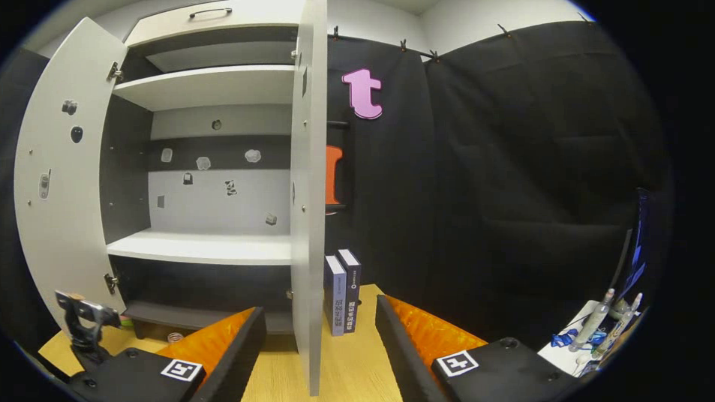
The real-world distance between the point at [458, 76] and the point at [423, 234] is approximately 948 millimetres.
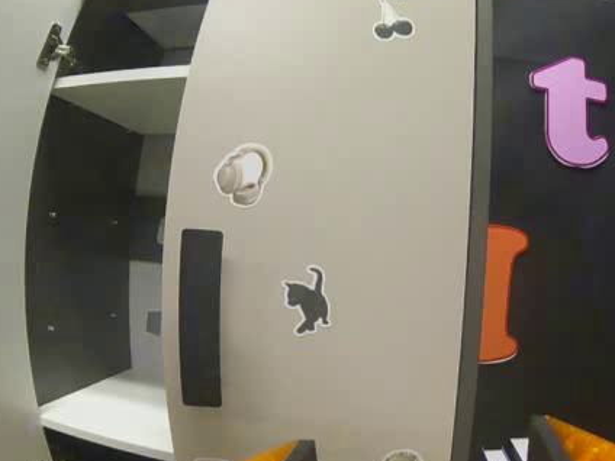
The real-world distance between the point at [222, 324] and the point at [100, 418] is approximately 269 millimetres.
